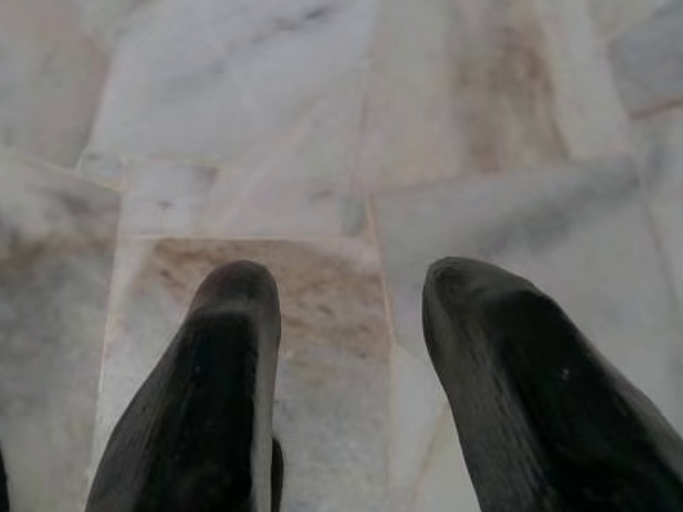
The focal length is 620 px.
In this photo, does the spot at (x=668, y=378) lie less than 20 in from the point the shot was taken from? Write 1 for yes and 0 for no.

0

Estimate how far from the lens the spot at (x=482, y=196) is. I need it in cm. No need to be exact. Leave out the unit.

75

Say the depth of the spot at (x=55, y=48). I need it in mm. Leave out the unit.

765

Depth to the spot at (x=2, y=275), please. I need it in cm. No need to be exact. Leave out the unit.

69

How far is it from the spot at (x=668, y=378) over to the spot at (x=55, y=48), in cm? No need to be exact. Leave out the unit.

84

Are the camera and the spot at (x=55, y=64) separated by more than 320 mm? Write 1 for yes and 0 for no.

1

